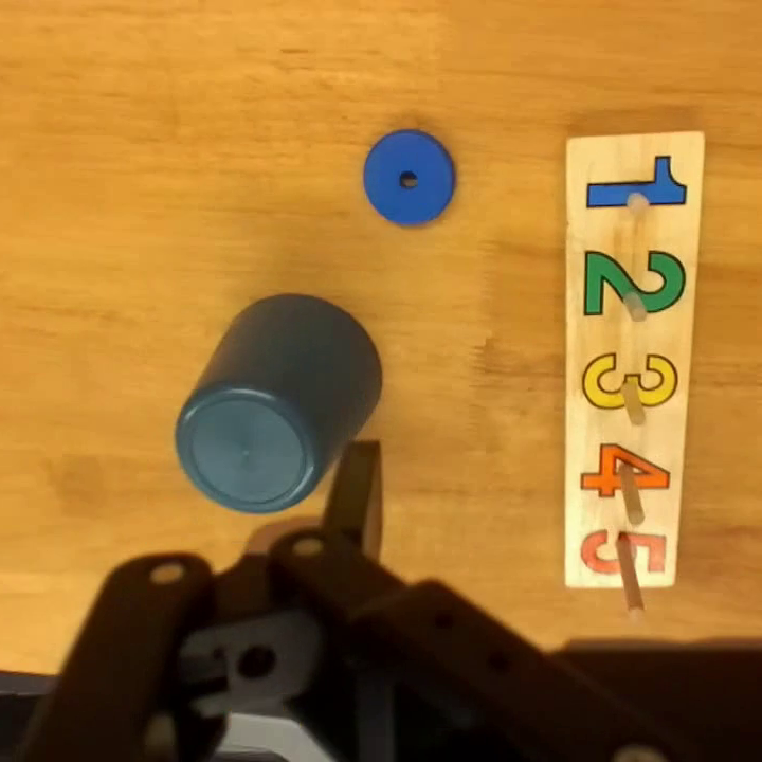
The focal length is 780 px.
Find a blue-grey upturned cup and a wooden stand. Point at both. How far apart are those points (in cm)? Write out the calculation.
Blue-grey upturned cup: pixel (284, 393), depth ≈ 28.3 cm
Wooden stand: pixel (588, 339), depth ≈ 34.5 cm
Gap across the image ≈ 12.4 cm
Depth gap = 34.5 - 28.3 = 6.2 cm
Straight-line distance = √(gap across the image² + depth gap²) = √(12.4² + 6.2²) = 13.9 cm
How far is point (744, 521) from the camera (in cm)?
37.6
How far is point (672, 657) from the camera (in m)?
0.095
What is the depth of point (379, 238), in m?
0.338
